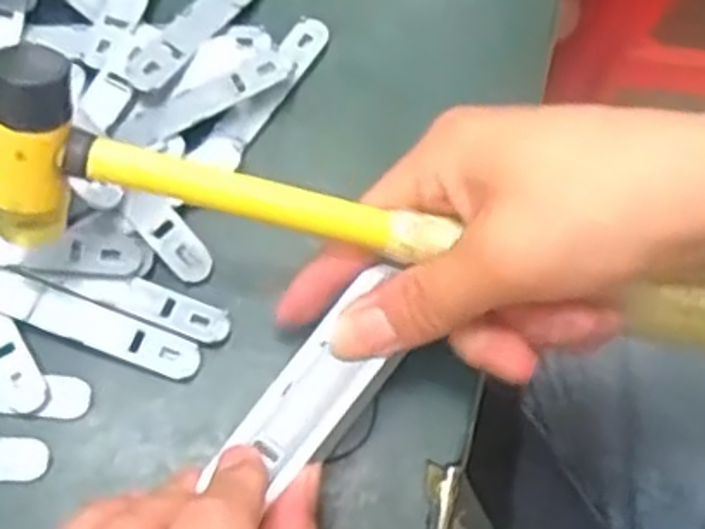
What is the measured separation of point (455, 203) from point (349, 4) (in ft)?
0.473

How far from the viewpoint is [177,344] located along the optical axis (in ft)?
1.182

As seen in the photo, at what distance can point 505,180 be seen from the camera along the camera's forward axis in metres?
0.293

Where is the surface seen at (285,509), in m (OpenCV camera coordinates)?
(-0.020, 0.075, 0.301)

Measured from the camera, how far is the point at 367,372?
31.9cm

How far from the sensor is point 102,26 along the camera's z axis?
1.300 ft

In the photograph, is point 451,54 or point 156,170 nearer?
point 156,170

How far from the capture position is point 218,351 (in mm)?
363

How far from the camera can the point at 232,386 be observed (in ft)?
1.177

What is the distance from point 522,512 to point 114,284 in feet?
1.347

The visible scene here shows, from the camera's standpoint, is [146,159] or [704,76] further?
[704,76]

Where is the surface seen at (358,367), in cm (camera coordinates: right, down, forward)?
(0.2, 3.3, 31.9)

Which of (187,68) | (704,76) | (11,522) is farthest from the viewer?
(704,76)

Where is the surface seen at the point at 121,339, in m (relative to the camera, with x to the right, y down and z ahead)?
(-0.083, 0.027, 0.357)

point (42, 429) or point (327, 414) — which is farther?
point (42, 429)

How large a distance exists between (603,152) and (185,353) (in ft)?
0.542

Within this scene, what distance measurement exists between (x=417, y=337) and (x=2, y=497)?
0.156 m

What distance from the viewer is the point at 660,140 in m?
0.292

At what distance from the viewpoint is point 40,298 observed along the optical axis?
0.355m

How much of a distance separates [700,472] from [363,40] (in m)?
0.293

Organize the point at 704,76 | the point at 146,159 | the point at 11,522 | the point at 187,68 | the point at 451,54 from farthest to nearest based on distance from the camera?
the point at 704,76, the point at 451,54, the point at 187,68, the point at 11,522, the point at 146,159

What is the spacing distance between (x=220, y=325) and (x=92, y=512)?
0.100 m

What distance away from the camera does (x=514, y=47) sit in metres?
0.427
